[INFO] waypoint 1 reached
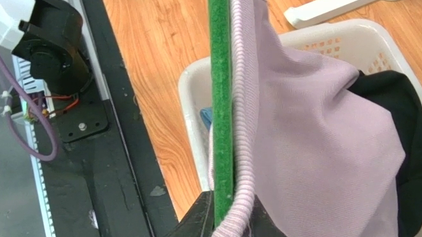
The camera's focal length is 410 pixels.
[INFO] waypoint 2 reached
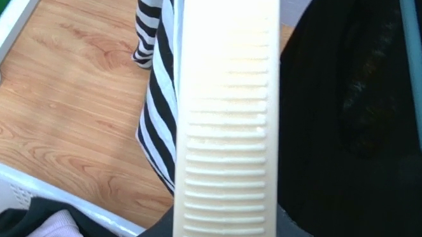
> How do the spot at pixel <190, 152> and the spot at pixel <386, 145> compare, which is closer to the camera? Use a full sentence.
Between the spot at pixel <190, 152> and the spot at pixel <386, 145>, the one closer to the camera is the spot at pixel <190, 152>.
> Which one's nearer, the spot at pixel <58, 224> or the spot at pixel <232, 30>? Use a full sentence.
Depth-wise, of the spot at pixel <58, 224> and the spot at pixel <232, 30>, the nearer is the spot at pixel <232, 30>.
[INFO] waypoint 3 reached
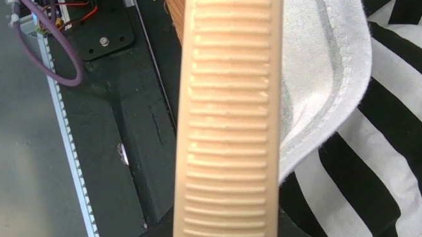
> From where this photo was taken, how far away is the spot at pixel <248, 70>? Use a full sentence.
The image puts the spot at pixel <248, 70> at a depth of 7.5 cm.
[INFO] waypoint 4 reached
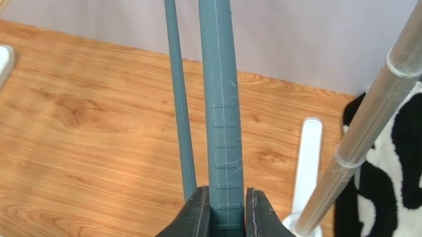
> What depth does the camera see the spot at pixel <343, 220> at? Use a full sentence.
The camera sees the spot at pixel <343, 220> at a depth of 55.4 cm.
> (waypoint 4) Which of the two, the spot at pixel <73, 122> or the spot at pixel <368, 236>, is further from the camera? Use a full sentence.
Of the two, the spot at pixel <73, 122> and the spot at pixel <368, 236>, the farther is the spot at pixel <73, 122>.
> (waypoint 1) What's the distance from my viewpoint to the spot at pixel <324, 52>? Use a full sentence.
From where the picture was taken, the spot at pixel <324, 52> is about 52.4 cm away.
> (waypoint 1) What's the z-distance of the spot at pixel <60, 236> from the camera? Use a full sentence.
The estimated depth of the spot at pixel <60, 236> from the camera is 52.3 cm.
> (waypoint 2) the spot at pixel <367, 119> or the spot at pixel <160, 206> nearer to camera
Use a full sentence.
The spot at pixel <367, 119> and the spot at pixel <160, 206> differ in depth, and the closer of them is the spot at pixel <367, 119>.
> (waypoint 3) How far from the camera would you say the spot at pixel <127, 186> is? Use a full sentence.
From where the picture was taken, the spot at pixel <127, 186> is about 45.6 cm away.
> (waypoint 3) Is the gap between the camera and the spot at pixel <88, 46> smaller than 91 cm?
yes
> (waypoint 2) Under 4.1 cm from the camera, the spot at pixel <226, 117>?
no
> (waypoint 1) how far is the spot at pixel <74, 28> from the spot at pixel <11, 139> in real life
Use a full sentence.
A string stretched from the spot at pixel <11, 139> to the spot at pixel <74, 28> would measure 20.0 cm.
